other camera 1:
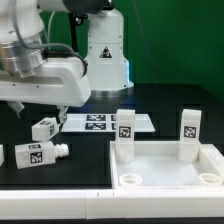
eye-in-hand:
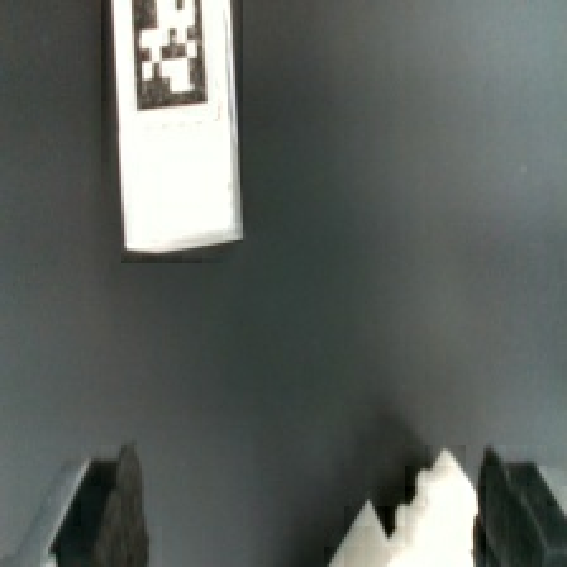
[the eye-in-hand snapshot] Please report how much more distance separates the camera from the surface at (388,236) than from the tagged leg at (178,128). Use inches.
The gap is 1.3 inches.

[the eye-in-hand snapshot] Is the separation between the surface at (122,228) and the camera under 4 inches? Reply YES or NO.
NO

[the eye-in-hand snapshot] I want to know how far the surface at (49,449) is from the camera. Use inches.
It's 5.5 inches away.

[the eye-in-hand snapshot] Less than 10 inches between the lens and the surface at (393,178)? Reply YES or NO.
YES

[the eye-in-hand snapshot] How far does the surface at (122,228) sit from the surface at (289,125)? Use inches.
Roughly 2.4 inches.

